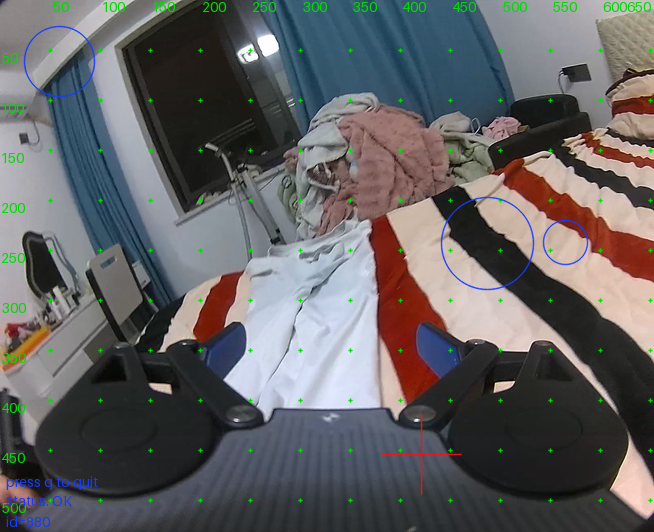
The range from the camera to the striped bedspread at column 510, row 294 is 0.36 m.
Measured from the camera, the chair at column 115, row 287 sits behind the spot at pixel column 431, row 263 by 0.71 m.
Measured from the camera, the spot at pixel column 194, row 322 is 0.64 m away.
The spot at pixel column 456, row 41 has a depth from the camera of 1.49 m.
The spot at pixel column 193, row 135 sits 1.78 m from the camera.
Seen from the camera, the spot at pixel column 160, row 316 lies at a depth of 0.73 m.
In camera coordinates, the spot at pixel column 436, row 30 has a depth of 1.46 m.
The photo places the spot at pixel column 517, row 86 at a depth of 1.53 m.
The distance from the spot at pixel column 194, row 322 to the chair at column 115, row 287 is 0.97 m.
